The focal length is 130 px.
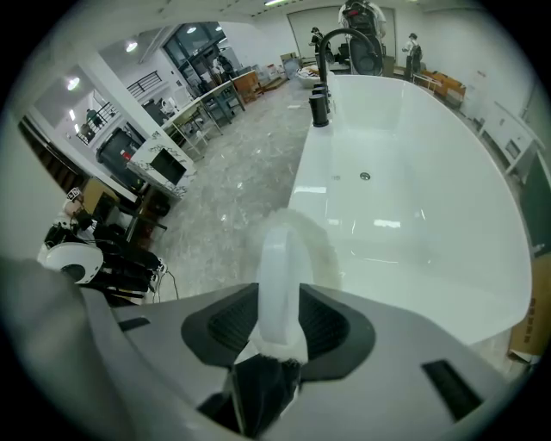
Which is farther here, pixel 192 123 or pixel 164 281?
pixel 192 123

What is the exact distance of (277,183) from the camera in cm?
103.2

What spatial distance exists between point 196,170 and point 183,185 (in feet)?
0.955

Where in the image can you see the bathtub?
[414, 199]

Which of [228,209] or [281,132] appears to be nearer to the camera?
[228,209]

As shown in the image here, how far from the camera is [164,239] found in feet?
4.137

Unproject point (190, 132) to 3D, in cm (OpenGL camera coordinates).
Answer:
(-175.4, 180.1, -200.0)

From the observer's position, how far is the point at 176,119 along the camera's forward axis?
1.272 m

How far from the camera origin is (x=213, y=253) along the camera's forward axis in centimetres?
93.2

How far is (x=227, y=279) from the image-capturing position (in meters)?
0.807

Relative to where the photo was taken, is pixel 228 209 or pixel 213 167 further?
pixel 213 167

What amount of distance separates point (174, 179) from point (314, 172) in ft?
5.950

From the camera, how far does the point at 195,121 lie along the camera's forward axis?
1.868m

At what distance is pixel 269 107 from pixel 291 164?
1.950 meters

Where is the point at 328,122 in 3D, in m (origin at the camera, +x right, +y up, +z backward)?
(0.145, 0.290, -0.311)

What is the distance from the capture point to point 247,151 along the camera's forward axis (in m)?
1.423

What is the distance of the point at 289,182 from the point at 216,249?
777 mm

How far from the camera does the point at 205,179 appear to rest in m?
1.461
